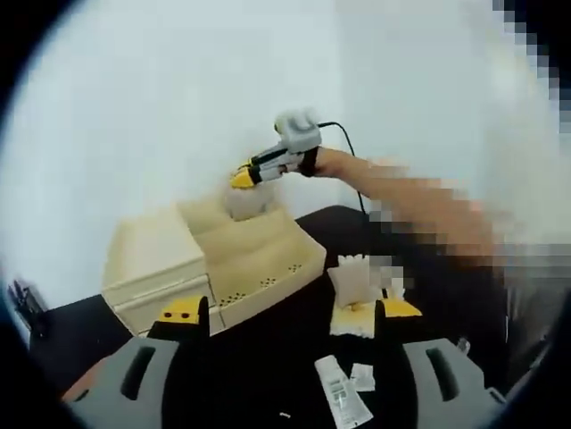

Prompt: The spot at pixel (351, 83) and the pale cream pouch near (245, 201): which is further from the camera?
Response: The spot at pixel (351, 83)

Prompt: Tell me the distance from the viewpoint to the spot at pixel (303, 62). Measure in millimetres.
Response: 428mm

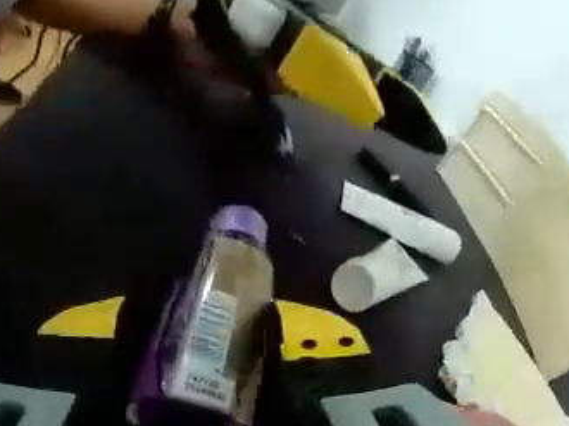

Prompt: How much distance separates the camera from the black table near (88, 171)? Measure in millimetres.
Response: 162mm

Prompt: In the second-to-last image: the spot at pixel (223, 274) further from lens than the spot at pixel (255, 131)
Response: No

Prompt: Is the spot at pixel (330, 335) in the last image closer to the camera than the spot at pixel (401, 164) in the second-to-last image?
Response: Yes

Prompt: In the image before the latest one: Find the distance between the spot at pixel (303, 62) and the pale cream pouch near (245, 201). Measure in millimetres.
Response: 452mm

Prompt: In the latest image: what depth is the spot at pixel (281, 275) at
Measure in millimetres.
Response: 191mm

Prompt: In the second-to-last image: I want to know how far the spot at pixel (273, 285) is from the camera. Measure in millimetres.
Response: 274mm

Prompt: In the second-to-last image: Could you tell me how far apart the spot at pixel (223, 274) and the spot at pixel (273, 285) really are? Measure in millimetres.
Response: 88mm

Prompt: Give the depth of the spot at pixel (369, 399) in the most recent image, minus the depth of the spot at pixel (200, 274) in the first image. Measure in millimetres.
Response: -121mm

